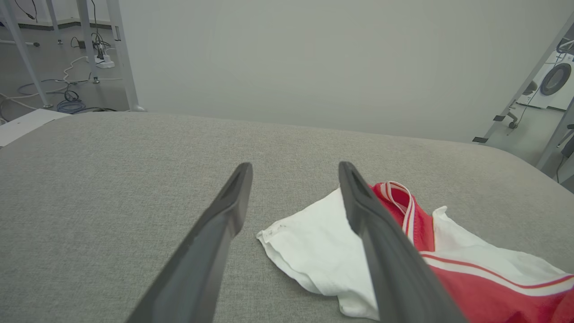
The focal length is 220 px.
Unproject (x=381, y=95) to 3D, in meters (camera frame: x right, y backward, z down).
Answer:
(0.290, -0.663, -0.179)

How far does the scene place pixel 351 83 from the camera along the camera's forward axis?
635 millimetres

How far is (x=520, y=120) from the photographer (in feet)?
5.820

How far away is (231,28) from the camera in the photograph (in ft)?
1.751

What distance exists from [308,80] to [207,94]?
29.1cm

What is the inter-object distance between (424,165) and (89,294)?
18.42 inches

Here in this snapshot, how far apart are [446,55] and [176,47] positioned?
2.404ft

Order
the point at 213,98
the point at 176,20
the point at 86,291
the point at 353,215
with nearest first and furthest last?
the point at 353,215 < the point at 86,291 < the point at 176,20 < the point at 213,98

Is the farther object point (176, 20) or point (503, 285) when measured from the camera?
point (176, 20)

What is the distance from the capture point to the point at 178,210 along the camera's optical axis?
231 millimetres

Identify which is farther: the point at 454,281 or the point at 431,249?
the point at 431,249

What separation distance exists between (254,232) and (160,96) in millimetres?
577

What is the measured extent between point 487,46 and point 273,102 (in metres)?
0.629

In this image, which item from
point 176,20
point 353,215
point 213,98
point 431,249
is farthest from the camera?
point 213,98

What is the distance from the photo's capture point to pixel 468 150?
50.4 cm

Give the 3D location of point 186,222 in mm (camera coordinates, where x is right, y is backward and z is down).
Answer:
(-101, -221, 69)

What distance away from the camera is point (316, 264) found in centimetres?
20.3

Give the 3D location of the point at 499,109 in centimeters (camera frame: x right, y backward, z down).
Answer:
(72.9, -71.7, -15.3)

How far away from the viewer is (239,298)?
17.7 centimetres

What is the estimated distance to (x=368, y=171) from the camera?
1.114 feet

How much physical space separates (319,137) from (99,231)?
34.1cm

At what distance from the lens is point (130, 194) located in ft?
0.778

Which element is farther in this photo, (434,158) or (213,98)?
(213,98)
